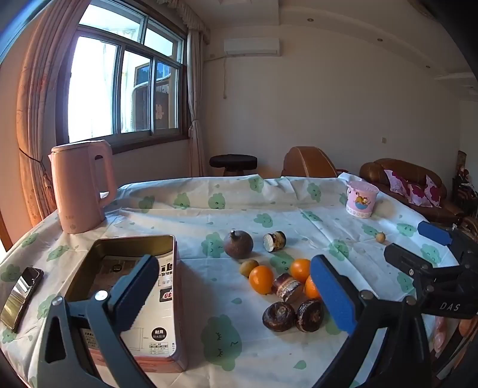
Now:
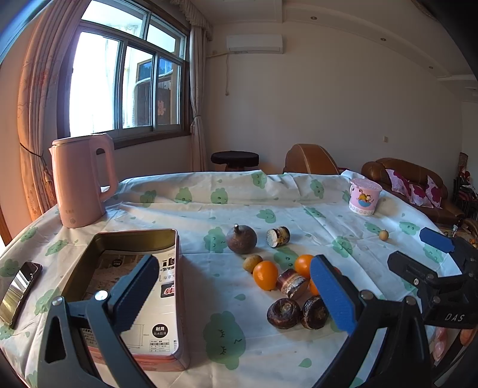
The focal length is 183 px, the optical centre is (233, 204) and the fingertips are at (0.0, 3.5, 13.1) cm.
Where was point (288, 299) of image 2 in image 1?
[283, 302]
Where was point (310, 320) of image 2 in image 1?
[305, 323]
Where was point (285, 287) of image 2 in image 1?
[280, 291]
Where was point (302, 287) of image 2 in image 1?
[297, 291]
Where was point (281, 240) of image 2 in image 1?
[277, 244]
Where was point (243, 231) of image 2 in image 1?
[239, 236]
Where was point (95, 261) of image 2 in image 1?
[95, 266]
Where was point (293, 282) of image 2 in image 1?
[288, 286]
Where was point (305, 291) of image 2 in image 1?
[300, 295]
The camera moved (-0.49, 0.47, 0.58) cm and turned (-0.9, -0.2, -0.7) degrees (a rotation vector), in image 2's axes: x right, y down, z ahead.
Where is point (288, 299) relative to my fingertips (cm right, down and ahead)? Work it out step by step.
In image 1: (283, 302)
Lens distortion: too large to triangulate
Depth by eye ~ 18.1 cm
Right of the camera ~ 6.2 cm
Down from the camera ~ 10.8 cm
From the fingertips = (right, down, depth) - fingertips = (6.2, 10.8, 18.1) - (0.0, 3.5, 13.1) = (6.2, 7.3, 5.0) cm
If I closed now, would that point be between the fingertips? no
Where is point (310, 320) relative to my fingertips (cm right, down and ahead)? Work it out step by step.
In image 1: (305, 323)
Lens distortion: too large to triangulate
Depth by eye ~ 15.1 cm
Right of the camera ~ 8.0 cm
Down from the camera ~ 12.1 cm
From the fingertips = (right, down, depth) - fingertips = (8.0, 12.1, 15.1) - (0.0, 3.5, 13.1) = (8.0, 8.6, 2.0) cm
If I closed now, would that point be between the fingertips? no
